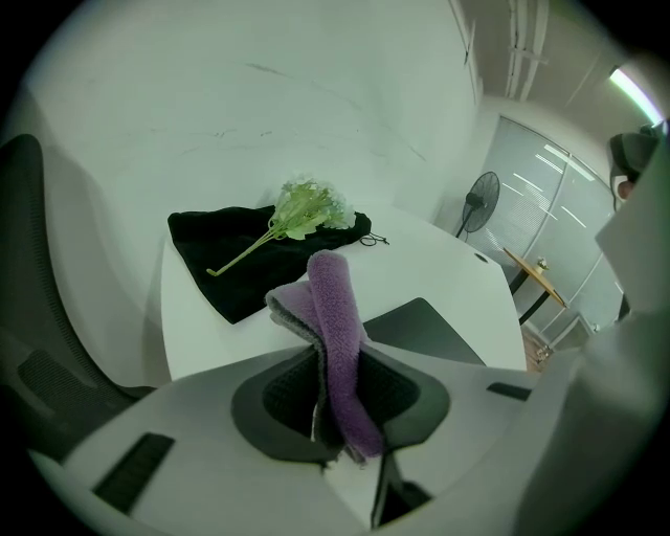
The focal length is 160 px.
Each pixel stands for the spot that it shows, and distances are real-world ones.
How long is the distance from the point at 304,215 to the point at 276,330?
0.192 m

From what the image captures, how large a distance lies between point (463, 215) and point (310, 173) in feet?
7.342

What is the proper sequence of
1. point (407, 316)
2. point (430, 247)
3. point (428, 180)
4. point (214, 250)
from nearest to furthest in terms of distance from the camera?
point (407, 316), point (214, 250), point (430, 247), point (428, 180)

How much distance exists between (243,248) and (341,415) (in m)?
0.234

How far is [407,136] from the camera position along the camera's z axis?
554mm

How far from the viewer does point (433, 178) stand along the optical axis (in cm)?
108.1

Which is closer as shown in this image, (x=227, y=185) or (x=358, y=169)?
(x=227, y=185)

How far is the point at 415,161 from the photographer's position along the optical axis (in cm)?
72.3

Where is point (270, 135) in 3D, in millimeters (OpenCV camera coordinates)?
(-131, -272, 253)

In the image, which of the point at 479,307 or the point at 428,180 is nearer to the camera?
the point at 479,307

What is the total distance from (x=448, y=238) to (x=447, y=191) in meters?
1.758

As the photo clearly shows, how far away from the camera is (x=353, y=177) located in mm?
492

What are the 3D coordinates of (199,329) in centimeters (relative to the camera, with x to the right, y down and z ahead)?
(-13.0, 5.9, 11.9)

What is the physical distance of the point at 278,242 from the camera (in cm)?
24.3

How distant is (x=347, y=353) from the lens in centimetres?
8.5

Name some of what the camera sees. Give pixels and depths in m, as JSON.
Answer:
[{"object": "sprig", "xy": [307, 208], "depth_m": 0.266}, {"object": "notebook", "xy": [427, 331], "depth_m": 0.158}, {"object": "cloth", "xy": [338, 336], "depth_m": 0.087}]

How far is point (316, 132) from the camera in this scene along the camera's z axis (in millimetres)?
313

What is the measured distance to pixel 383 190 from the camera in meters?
0.668
